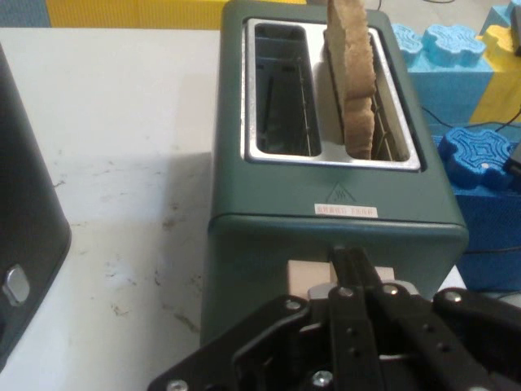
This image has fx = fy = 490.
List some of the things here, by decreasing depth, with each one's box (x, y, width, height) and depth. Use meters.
light blue plastic block: [479, 0, 42, 35]; 1.240 m
yellow plastic block: [471, 25, 50, 98]; 1.169 m
light blue plastic block: [393, 24, 100, 101]; 1.091 m
blue plastic block: [452, 184, 69, 107]; 0.884 m
blue plastic block: [438, 128, 75, 62]; 0.847 m
bread slice: [326, 0, 49, 159]; 0.252 m
green toaster: [201, 0, 267, 343]; 0.242 m

